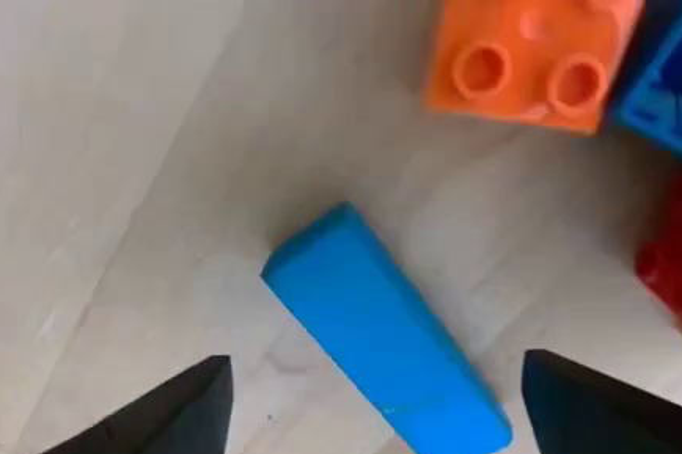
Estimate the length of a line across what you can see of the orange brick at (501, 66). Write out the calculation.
Actual span ≈ 3.1 cm
Endpoints: (431, 66), (619, 66)
Span in the image = 619 − 431 = 188 px
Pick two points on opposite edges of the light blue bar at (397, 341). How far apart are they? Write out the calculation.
Actual span ≈ 2.5 cm
Endpoints: (349, 378), (433, 314)
Span in the image = √((433 − 349)² + (378 − 314)²) = 106 px
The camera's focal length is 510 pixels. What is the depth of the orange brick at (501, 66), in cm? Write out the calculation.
Depth = focal length × actual span / span in the image = 510 × 3.1 / 188 = 8.4 cm
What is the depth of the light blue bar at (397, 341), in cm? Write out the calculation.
Depth = focal length × actual span / span in the image = 510 × 2.5 / 106 = 12.0 cm
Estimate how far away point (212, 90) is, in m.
0.110
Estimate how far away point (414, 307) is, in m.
0.117
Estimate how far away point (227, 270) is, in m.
0.130
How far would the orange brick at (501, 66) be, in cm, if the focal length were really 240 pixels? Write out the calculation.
Depth = focal length × actual span / span in the image = 240 × 3.1 / 188 = 4.0 cm
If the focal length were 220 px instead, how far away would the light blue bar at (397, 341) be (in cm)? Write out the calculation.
Depth = focal length × actual span / span in the image = 220 × 2.5 / 106 = 5.2 cm
